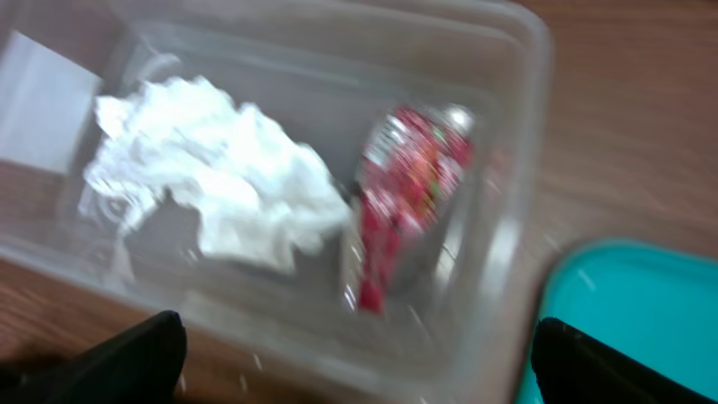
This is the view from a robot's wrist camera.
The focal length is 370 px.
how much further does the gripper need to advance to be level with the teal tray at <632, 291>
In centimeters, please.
12.0
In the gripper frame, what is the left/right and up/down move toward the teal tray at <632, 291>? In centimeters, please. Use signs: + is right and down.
(+18.2, +8.6)
